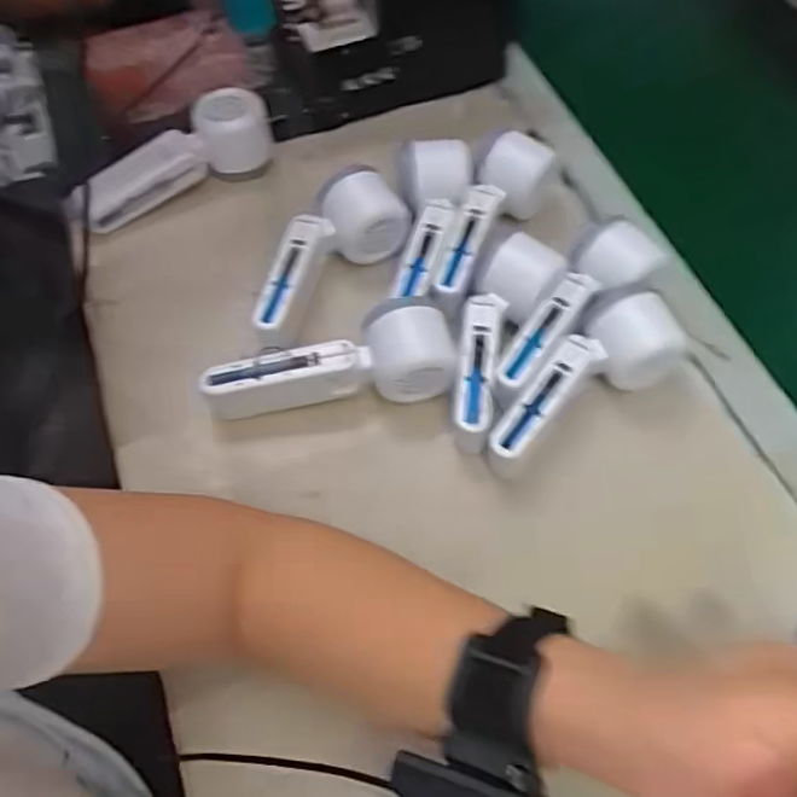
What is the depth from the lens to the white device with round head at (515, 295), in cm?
49.1
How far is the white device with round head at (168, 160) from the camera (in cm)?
57.8
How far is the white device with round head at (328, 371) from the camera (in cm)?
48.2
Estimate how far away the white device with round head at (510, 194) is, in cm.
53.5
